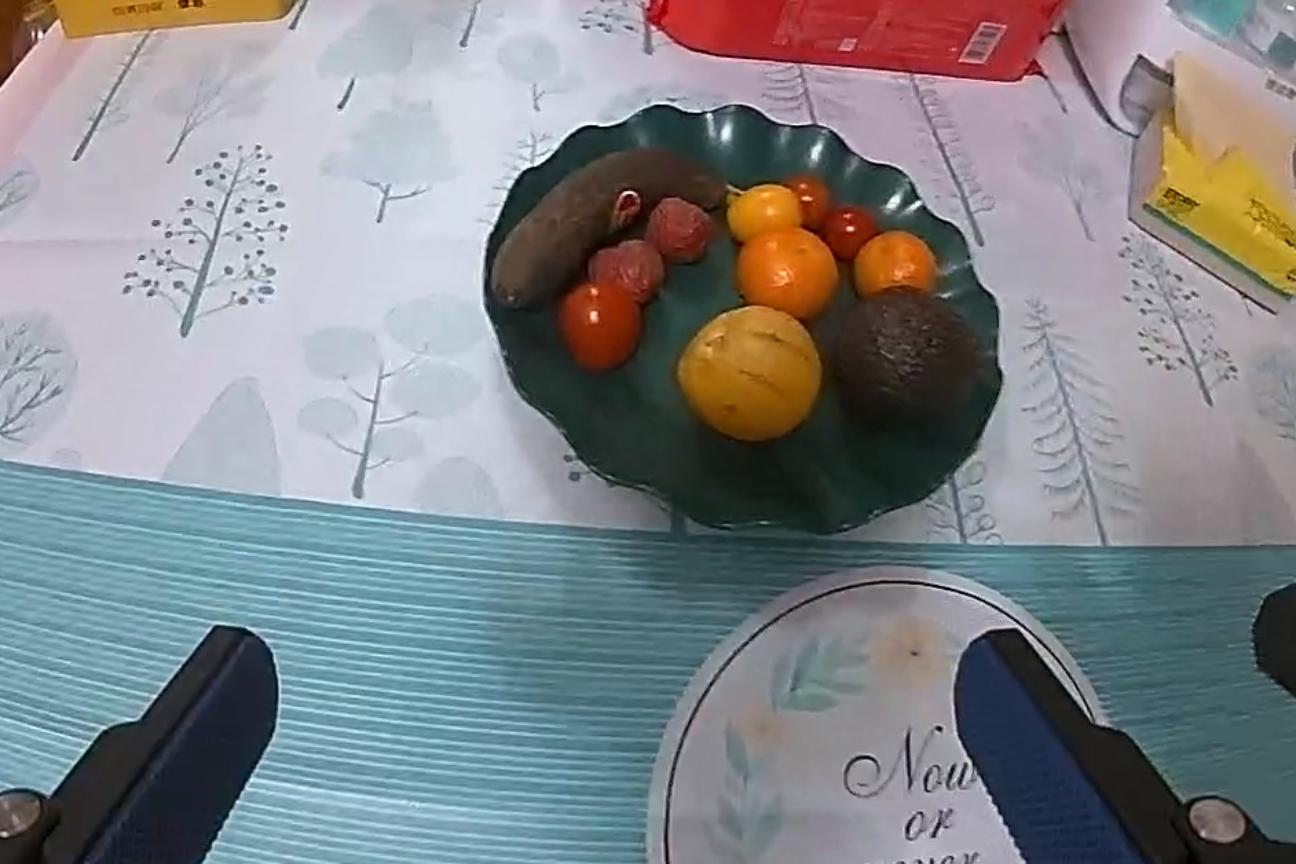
Would pushing the avocado to the left, as seen from the camera, move it toward the yellow tissue pack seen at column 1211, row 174? No
Suppose the picture is mirrored left-to-right. Is the yellow tissue pack then to the left or right of the avocado? Left
If a camera's view just spans the yellow tissue pack, would the dark green scalloped plate seen at column 835, row 471 at that same distance fit inside it too? No
Standing equally far from each, which of the dark green scalloped plate seen at column 835, row 471 or the yellow tissue pack would call for the longer focal length to fill the shot? The yellow tissue pack
If you pan a magnifier downward starting at the photo's top edge, which of the yellow tissue pack or the avocado does it pass over first? The yellow tissue pack
Discarding the one that sits lower in the picture, which of the yellow tissue pack or the avocado is kept? The yellow tissue pack
